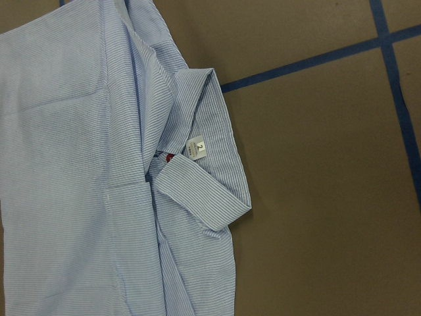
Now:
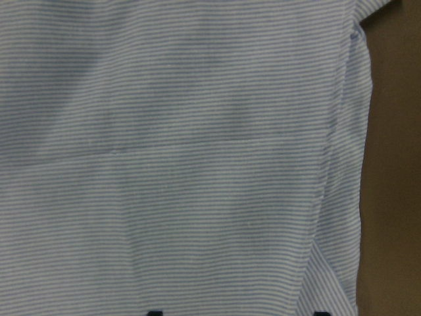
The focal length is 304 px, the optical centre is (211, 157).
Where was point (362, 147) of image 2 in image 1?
[234, 290]
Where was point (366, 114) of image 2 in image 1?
[235, 272]
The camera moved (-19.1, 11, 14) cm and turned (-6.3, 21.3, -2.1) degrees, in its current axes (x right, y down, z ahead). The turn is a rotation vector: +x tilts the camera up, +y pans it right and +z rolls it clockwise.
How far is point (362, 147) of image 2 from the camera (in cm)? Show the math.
Same point in image 1: (234, 290)
Lens distortion: small
Corrected for the turn = (234, 290) rotated by (6.3, -21.3, 2.1) degrees = (115, 255)
Disparity in x = 115 − 362 = -247 px
Pixels from centre = 115 − 211 = -96 px
Depth = (focal length × move right − pixels from centre × move ahead) ÷ disparity = (304 × (-19.1) − (-96) × 14) ÷ (-247) = (-5806.4 − (-1344)) ÷ (-247) = -4462.4 ÷ (-247) = 18.1 cm
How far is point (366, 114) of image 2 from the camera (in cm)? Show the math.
Same point in image 1: (235, 272)
Lens distortion: small
Corrected for the turn = (235, 272) rotated by (6.3, -21.3, 2.1) degrees = (117, 238)
Disparity in x = 117 − 366 = -249 px
Pixels from centre = 117 − 211 = -94 px
Depth = (focal length × move right − pixels from centre × move ahead) ÷ disparity = (304 × (-19.1) − (-94) × 14) ÷ (-249) = (-5806.4 − (-1316)) ÷ (-249) = -4490.4 ÷ (-249) = 18.0 cm
